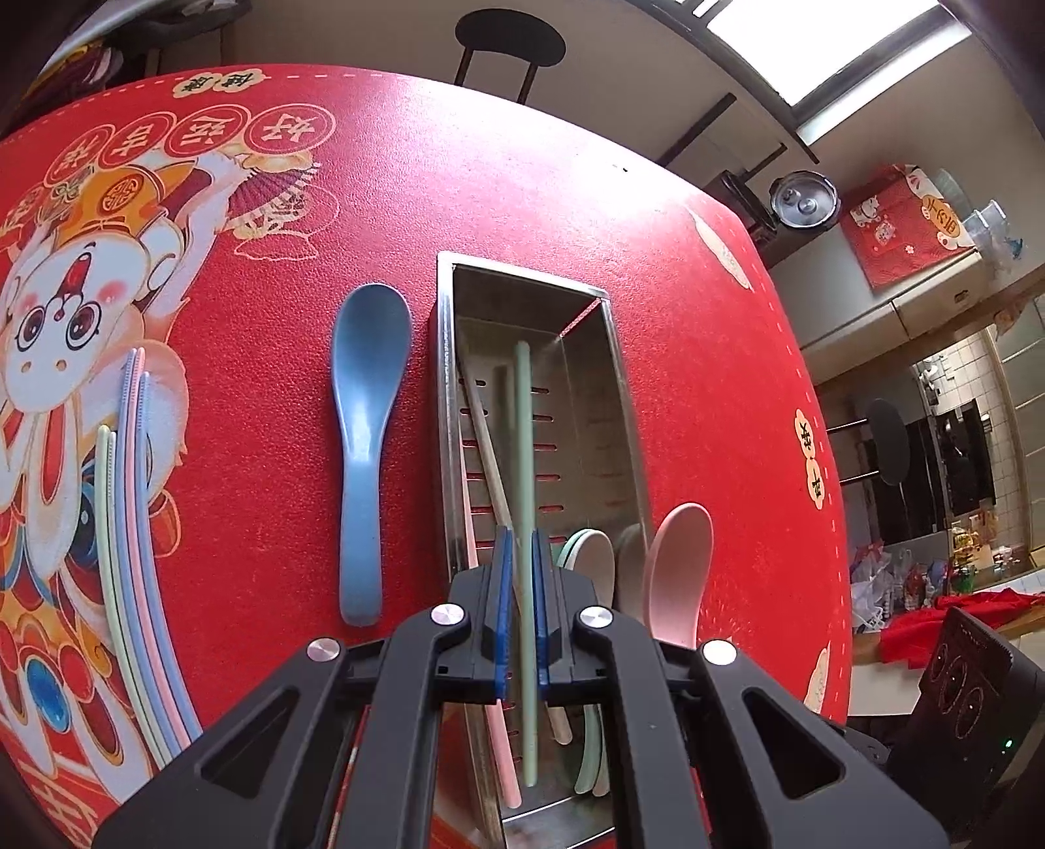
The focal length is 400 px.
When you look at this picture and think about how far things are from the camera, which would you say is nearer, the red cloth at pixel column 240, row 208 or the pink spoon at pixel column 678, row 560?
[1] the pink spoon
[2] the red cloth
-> [1] the pink spoon
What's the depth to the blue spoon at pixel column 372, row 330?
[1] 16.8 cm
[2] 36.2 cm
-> [1] 16.8 cm
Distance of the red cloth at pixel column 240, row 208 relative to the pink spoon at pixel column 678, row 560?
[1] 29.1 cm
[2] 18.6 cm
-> [1] 29.1 cm
